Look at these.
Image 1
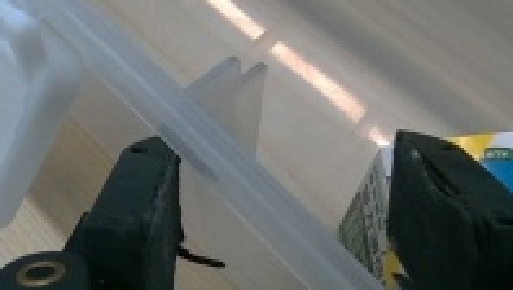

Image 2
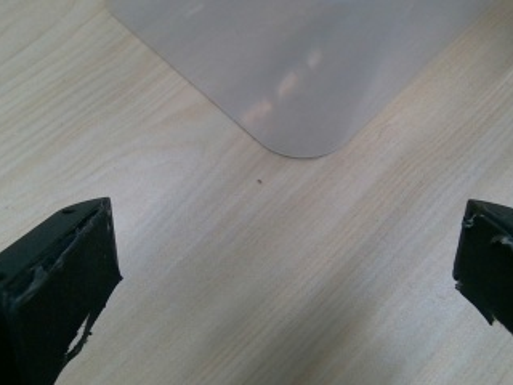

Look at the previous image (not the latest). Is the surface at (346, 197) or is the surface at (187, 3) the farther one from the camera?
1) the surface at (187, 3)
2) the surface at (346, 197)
1) the surface at (187, 3)
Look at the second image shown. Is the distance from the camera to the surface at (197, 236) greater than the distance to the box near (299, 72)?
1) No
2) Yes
1) No
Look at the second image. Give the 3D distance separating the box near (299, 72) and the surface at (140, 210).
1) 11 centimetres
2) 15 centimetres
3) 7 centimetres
1) 11 centimetres
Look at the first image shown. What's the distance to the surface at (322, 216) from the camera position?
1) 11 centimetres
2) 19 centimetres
2) 19 centimetres
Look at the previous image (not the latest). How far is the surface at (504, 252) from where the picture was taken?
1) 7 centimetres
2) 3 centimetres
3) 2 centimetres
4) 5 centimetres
1) 7 centimetres
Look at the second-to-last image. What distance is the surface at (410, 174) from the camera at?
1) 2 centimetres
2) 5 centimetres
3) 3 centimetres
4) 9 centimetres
4) 9 centimetres
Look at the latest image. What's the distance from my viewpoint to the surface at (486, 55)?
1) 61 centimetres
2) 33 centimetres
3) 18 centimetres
3) 18 centimetres
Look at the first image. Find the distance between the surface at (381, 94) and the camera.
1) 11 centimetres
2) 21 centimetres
2) 21 centimetres
